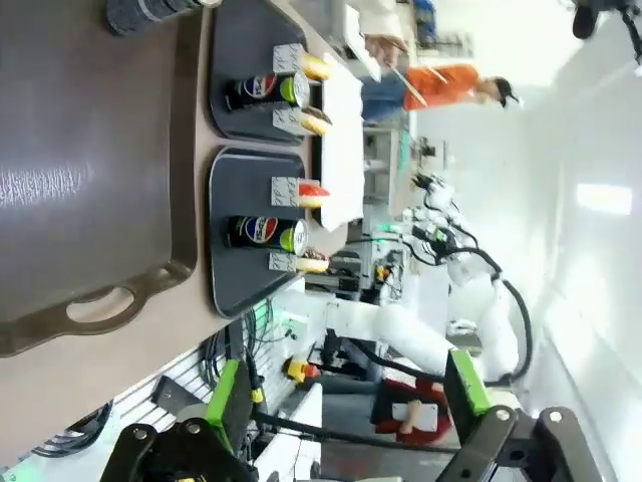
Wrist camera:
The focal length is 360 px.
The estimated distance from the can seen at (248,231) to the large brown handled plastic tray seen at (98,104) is 27.0 centimetres.
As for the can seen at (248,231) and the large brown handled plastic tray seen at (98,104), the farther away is the can.
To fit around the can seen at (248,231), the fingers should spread 4.3 centimetres.
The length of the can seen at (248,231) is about 11.9 centimetres.
